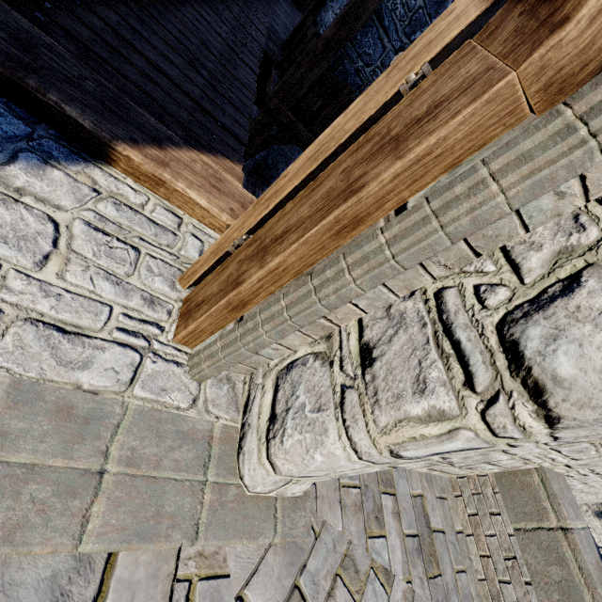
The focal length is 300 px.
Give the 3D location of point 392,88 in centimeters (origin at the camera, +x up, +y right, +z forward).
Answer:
(85, 37, 120)

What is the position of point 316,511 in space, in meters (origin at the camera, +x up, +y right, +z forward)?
(-1.49, 0.11, 2.14)

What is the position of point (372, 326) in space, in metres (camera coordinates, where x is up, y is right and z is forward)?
(-0.13, 0.36, 1.52)

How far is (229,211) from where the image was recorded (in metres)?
2.63

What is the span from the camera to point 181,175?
2.39 m

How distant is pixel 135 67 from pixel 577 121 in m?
3.26

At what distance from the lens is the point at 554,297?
39.8 inches

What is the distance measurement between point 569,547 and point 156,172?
4.96m

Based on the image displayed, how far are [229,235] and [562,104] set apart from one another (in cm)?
152

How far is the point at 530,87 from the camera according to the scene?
0.84 meters

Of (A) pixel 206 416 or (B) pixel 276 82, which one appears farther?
(B) pixel 276 82

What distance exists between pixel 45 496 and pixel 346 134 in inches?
77.6

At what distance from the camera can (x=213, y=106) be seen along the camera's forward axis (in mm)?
3295

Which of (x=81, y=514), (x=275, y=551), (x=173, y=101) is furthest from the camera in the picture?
(x=173, y=101)

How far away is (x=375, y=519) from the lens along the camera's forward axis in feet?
8.43

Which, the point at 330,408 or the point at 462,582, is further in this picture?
the point at 462,582

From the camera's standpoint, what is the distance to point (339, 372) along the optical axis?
5.09 ft

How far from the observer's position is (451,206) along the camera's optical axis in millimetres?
969

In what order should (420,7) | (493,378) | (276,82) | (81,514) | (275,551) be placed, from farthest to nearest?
1. (276,82)
2. (420,7)
3. (275,551)
4. (81,514)
5. (493,378)

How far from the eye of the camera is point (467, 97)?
909mm

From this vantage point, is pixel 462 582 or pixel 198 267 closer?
pixel 198 267

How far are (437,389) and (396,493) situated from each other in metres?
2.38

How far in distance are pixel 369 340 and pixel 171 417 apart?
1.19 meters
